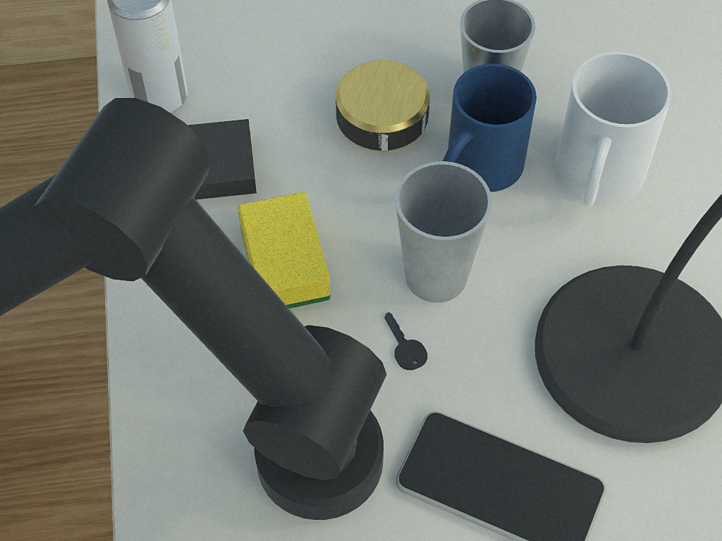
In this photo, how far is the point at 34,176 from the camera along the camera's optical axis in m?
2.174

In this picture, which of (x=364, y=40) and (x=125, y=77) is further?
(x=364, y=40)

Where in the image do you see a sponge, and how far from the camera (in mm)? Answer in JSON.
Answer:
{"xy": [286, 248], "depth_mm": 1030}

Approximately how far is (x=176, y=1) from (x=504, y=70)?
0.358 m

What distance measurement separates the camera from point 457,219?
1025mm

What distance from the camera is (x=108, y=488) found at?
6.114 ft

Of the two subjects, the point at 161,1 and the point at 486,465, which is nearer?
the point at 486,465

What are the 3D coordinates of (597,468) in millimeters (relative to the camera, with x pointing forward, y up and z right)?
(963, -153, 183)

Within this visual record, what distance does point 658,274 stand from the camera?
3.399ft

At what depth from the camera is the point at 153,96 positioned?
44.18 inches

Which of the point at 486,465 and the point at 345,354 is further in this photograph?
the point at 486,465

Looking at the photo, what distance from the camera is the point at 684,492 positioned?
95.2 centimetres

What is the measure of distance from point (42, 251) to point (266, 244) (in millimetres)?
322

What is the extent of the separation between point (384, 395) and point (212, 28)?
0.428 m

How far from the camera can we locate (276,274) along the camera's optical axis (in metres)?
1.016

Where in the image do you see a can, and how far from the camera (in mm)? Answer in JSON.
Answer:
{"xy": [382, 105], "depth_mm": 1111}

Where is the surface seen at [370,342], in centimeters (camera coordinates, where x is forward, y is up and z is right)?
(102.2, -5.9, 0.8)

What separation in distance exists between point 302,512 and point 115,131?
1.140 feet

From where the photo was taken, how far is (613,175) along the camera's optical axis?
3.476 feet
